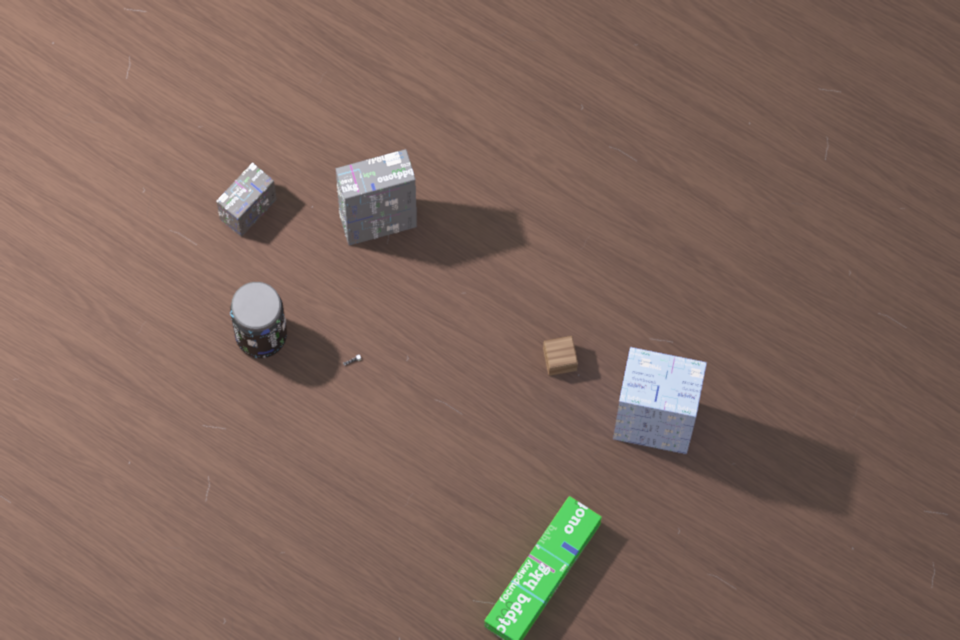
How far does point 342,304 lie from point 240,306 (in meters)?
0.173

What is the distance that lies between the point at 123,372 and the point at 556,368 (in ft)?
1.711

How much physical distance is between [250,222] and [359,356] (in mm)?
214

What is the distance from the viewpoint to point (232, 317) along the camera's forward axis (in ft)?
13.558

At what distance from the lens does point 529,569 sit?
13.489 feet

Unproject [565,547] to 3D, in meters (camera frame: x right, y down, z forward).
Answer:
(0.101, 0.268, 4.120)

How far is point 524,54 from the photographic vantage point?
434.4 cm

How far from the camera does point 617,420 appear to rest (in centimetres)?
411.8

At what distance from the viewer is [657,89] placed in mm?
4332

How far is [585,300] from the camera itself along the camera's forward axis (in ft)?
13.944

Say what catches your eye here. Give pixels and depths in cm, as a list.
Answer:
- box (659, 400): 404.0 cm

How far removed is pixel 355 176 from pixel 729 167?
0.492 metres

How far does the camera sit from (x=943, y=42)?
14.287ft

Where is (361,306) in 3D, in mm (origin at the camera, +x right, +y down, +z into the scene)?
(-144, -16, 4245)

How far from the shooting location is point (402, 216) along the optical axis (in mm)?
4223
